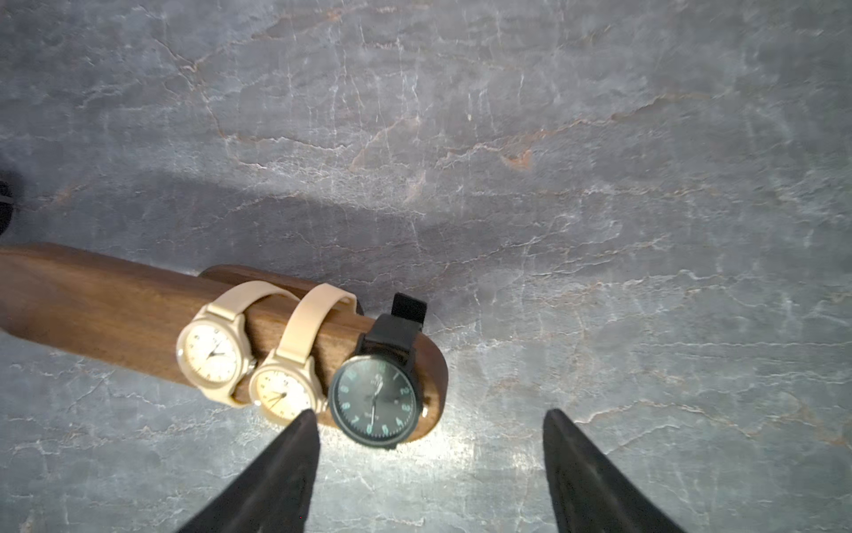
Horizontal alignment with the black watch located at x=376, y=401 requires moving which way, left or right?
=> left
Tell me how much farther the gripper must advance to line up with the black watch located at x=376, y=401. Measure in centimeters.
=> 2.6 centimeters
